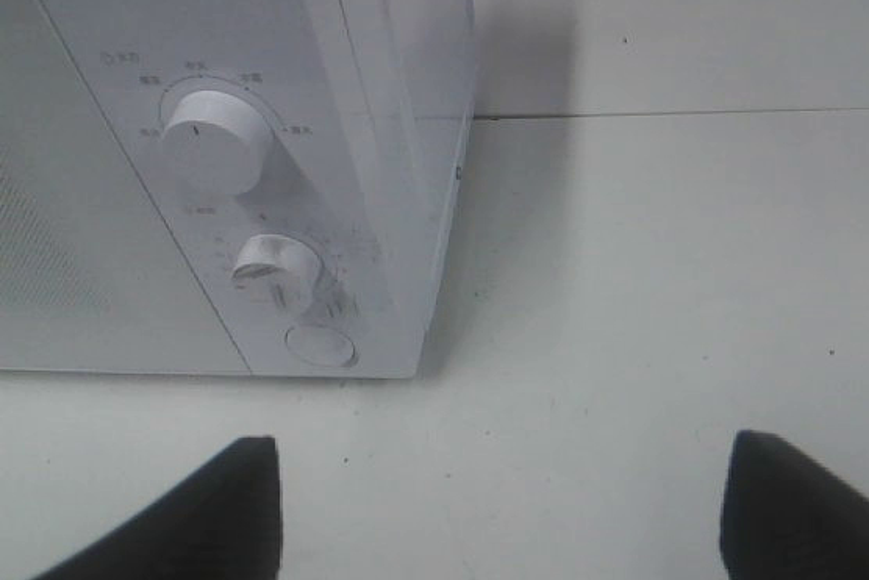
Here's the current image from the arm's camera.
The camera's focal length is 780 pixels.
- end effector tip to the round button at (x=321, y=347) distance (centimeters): 29.9
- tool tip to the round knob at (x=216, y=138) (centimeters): 21.1
